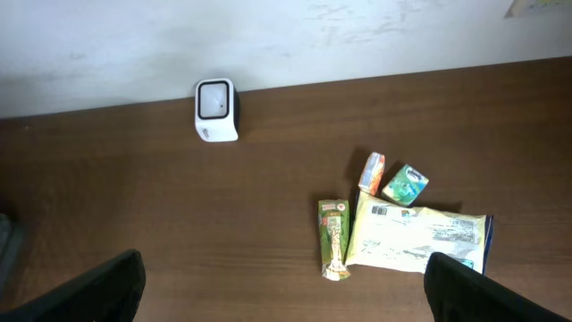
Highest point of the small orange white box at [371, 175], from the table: 5.7 cm
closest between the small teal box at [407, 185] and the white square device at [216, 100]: The small teal box
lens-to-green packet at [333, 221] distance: 51.1 cm
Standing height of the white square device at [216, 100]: 8.7 cm
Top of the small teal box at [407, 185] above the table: 3.1 cm
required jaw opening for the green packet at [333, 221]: 4.9 cm
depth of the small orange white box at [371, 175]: 53.5 cm
